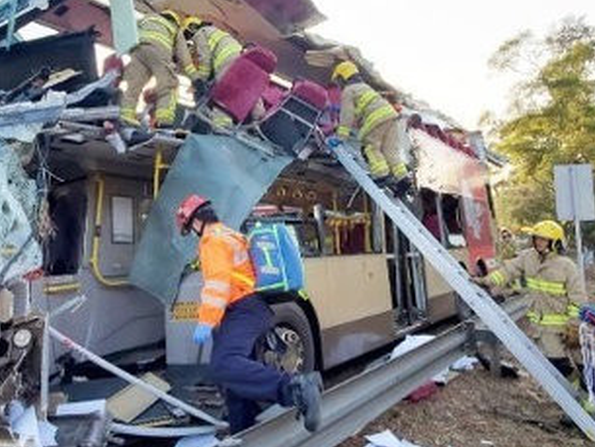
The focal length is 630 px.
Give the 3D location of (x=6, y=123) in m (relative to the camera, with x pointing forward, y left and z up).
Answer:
(3.81, 1.81, 0.62)

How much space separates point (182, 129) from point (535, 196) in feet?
103

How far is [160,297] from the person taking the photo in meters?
4.36

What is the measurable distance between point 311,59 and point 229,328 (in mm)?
4278

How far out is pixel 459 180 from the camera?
9806 millimetres

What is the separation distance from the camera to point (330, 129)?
237 inches

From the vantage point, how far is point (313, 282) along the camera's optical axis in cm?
524

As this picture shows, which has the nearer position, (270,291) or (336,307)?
(270,291)

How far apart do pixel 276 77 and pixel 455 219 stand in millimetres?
3676

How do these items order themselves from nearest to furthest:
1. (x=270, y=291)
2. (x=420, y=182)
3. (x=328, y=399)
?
(x=328, y=399) < (x=270, y=291) < (x=420, y=182)

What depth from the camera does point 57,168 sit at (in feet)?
15.3

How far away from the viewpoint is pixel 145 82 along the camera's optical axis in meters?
5.03

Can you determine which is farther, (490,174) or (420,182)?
(490,174)

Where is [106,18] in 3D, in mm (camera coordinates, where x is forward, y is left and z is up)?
(5511, 1690, 1803)

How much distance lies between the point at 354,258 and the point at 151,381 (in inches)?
105

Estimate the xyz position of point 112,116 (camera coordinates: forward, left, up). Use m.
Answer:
(3.86, 1.15, 0.67)

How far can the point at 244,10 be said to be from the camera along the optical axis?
6192 mm

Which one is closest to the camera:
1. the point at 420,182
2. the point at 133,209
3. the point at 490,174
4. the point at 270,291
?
the point at 270,291

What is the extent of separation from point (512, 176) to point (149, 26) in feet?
104

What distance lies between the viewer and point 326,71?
296 inches

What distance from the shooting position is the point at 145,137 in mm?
4195

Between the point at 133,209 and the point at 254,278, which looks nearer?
the point at 254,278

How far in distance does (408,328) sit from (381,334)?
97cm
